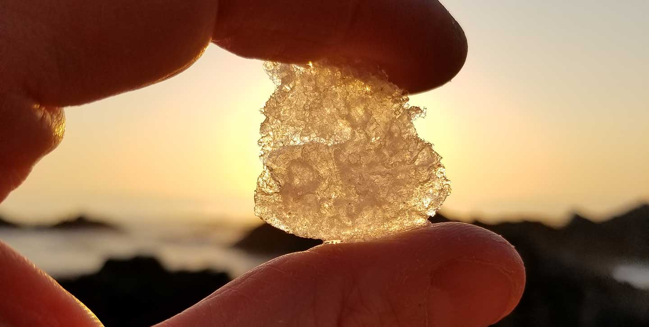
Prompt: Is it the case that the translucent crystal flake at (344, 156) is closer to the camera than the point at (52, 117)? (Y/N)
Response: N

Prompt: Is it the case that the point at (5, 144) is closer to the camera than the point at (394, 2)? (Y/N)
Response: Y

Prompt: is the camera less than 200 mm away from the point at (57, 72)
(Y/N)
Response: Y

Prompt: Distance between the translucent crystal flake at (344, 156) and the point at (57, 72) please
Answer in mm. A rough figure will do. Digits only.
Response: 50

